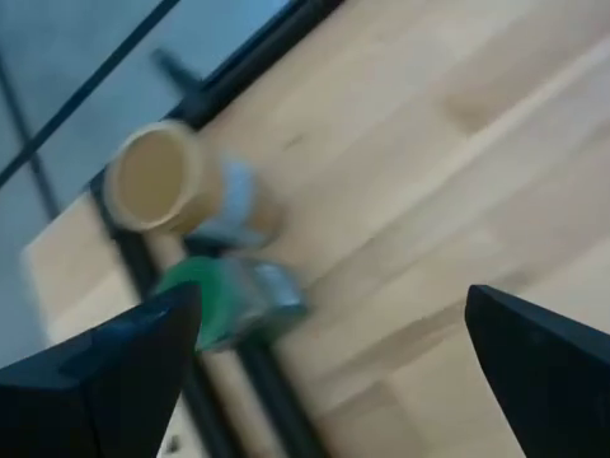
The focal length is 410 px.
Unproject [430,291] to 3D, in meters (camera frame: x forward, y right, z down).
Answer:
(0.268, 0.080, 0.041)

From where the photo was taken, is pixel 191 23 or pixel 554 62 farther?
pixel 191 23

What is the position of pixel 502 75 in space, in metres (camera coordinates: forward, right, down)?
(0.275, 0.129, -0.100)

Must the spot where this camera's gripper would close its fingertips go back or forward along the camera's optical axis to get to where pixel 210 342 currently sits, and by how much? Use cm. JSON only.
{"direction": "forward", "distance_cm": 8.6}

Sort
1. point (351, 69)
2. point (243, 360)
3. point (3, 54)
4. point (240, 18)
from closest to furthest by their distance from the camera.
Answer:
1. point (243, 360)
2. point (351, 69)
3. point (240, 18)
4. point (3, 54)

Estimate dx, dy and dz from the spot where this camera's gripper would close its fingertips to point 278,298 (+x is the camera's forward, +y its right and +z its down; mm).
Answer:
(135, -21, 21)

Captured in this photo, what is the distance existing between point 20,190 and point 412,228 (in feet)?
6.36

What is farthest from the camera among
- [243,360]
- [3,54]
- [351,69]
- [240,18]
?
[3,54]

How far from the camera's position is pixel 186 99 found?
32.6cm

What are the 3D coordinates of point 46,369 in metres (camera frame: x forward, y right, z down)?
(0.062, -0.041, 0.022)

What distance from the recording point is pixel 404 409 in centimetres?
26.1

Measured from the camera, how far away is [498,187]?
0.26 metres

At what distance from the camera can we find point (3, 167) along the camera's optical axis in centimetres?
178.6

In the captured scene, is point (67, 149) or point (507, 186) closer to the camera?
point (507, 186)

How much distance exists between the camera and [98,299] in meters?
0.37

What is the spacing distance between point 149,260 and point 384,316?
0.20 meters

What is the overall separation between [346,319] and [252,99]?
19.3 centimetres

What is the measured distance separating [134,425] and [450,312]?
225mm

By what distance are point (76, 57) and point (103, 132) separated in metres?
0.43

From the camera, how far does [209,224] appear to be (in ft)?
0.76

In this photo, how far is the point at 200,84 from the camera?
1.106ft

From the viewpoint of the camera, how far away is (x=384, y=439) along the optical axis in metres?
0.26

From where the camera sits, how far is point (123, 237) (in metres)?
0.34

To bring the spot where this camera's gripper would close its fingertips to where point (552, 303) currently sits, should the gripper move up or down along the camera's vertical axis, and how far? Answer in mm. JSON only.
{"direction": "down", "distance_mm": 23}

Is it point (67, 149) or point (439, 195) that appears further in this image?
point (67, 149)

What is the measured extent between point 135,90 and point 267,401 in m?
1.56

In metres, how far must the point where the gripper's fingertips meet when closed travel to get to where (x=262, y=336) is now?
0.18
